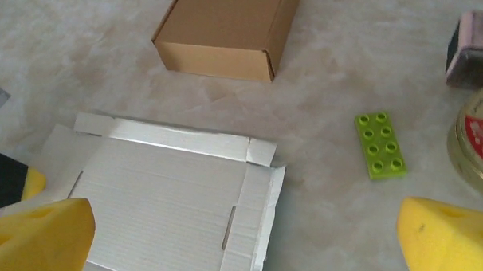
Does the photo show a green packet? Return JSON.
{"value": false}
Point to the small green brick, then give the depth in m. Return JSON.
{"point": [379, 145], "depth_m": 0.29}
